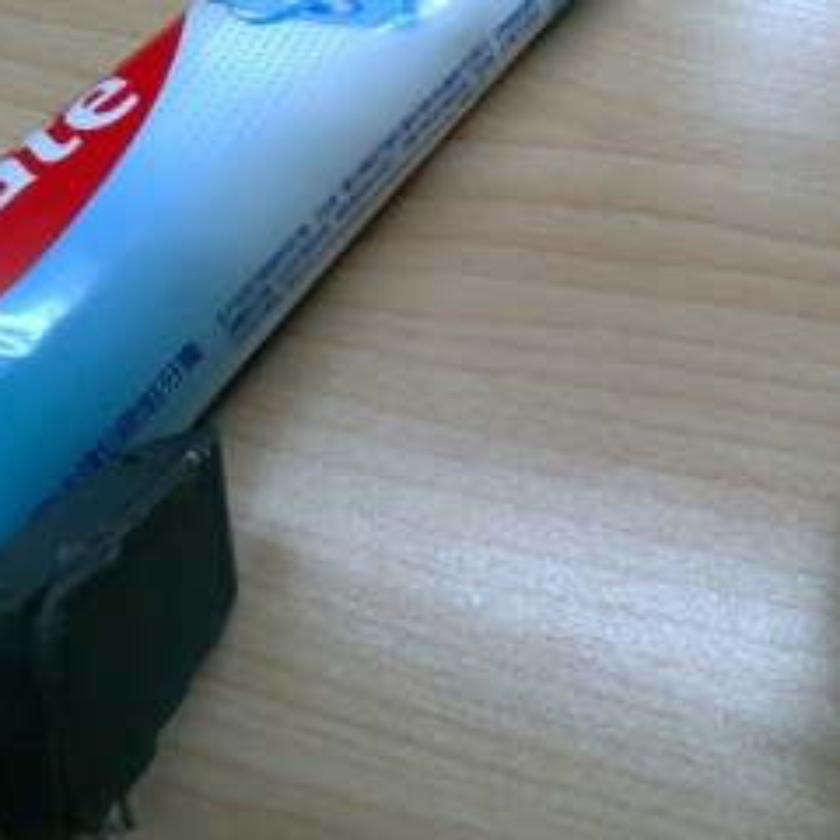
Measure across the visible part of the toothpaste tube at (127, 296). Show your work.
Actual size: about 3.8 cm
Edge pixels: (7, 155), (211, 395)
Apparent size = sqrt((211 - 7)^2 + (395 - 155)^2) = 315 px
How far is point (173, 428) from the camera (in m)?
0.097
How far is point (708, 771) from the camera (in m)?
0.093
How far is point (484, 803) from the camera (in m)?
0.091
